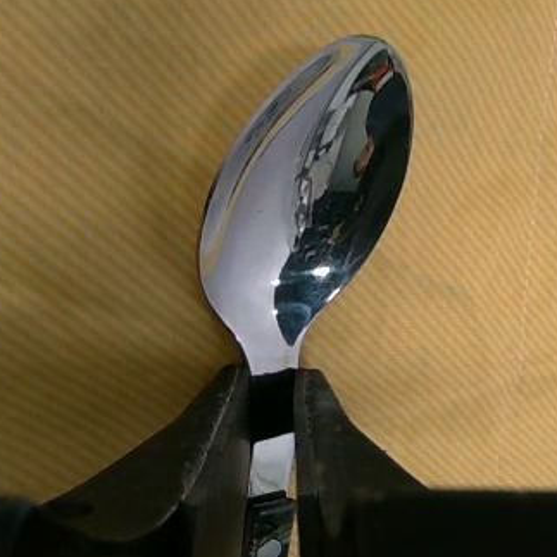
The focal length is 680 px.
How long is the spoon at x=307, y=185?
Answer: around 55 millimetres
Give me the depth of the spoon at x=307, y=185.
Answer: around 112 millimetres
